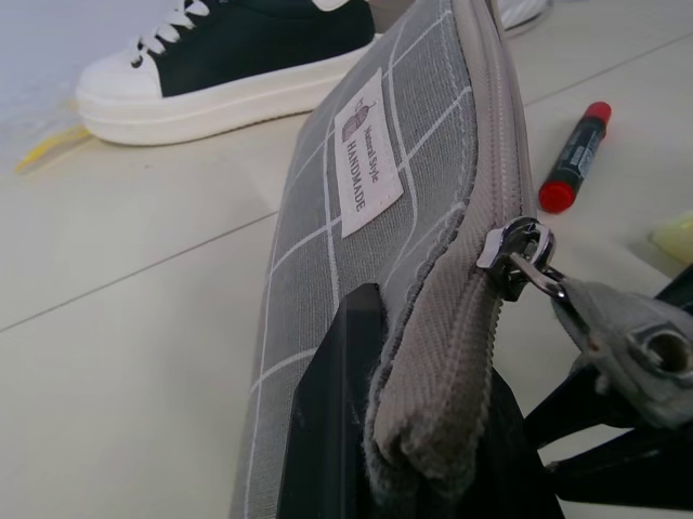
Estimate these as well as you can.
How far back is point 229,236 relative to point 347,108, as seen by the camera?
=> ~93 millimetres
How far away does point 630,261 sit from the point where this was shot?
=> ~196 millimetres
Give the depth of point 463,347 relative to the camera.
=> ~61 millimetres
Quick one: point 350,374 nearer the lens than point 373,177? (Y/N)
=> Y
